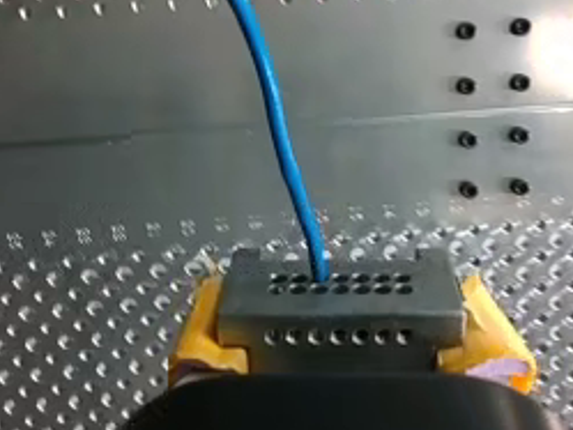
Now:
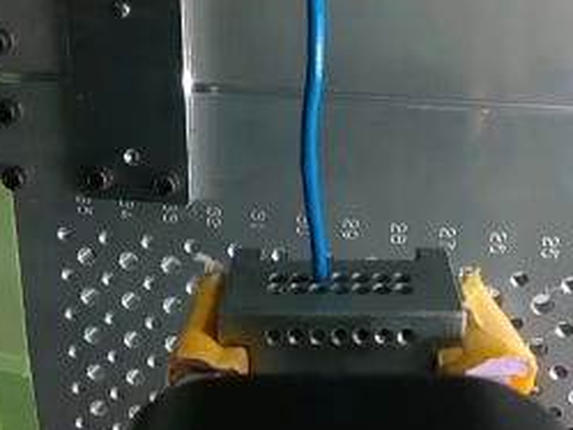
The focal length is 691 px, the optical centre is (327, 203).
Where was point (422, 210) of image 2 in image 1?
out of view
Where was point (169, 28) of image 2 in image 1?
out of view
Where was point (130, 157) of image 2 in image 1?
out of view
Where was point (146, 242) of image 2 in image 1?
out of view
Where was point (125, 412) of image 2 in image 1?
out of view
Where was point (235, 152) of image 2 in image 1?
out of view
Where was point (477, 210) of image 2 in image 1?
out of view
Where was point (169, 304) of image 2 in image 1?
out of view
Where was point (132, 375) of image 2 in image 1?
out of view
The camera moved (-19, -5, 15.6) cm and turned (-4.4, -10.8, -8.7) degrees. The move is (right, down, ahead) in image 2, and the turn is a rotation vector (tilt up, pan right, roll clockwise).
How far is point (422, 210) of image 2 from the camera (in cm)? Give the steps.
Match in image 1: out of view, so can't triangulate
Depth by eye ≈ 28.0 cm
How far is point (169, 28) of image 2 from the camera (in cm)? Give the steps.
Match in image 1: out of view, so can't triangulate
Depth by eye ≈ 27.2 cm
